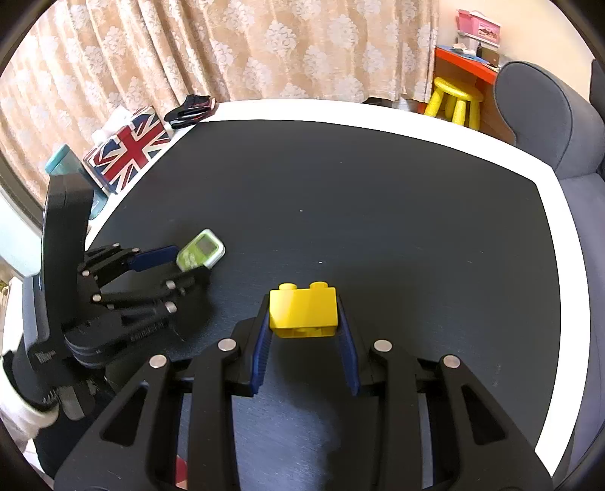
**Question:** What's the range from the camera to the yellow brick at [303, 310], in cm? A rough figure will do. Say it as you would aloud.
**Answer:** ten centimetres

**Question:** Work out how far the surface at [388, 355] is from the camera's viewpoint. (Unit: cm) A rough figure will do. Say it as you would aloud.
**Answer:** seven centimetres

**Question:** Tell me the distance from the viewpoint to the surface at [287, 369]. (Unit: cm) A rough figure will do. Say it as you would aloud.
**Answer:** fifteen centimetres

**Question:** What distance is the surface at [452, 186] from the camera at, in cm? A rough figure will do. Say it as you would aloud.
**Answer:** twenty-two centimetres

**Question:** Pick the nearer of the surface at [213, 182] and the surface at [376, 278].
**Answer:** the surface at [376, 278]

